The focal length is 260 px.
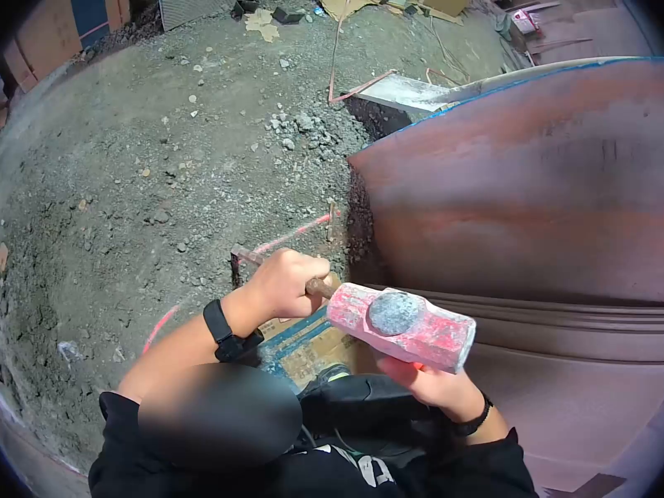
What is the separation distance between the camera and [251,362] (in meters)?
0.55

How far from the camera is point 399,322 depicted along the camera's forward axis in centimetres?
15.3

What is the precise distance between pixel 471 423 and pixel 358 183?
564mm

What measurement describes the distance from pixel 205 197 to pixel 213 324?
13.90 inches

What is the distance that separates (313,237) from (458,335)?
19.87 inches

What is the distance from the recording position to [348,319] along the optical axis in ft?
0.60

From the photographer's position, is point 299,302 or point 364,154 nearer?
point 299,302

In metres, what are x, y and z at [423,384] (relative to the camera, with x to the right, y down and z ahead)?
(0.082, 0.121, 0.194)

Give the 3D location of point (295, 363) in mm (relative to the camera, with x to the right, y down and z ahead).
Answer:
(-94, 293, 604)

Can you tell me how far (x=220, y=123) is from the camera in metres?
0.51

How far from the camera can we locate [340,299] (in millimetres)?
192

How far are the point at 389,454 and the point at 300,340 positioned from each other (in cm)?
35.9

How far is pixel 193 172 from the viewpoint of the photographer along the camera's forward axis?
48.5 cm

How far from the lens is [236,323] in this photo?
25.5 centimetres

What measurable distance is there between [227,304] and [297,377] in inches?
17.62

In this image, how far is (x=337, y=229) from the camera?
2.131 ft

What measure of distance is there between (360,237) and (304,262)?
0.43 metres

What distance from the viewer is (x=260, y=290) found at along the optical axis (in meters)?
0.27

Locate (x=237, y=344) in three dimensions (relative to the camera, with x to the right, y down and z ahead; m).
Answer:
(-0.108, 0.108, 0.259)
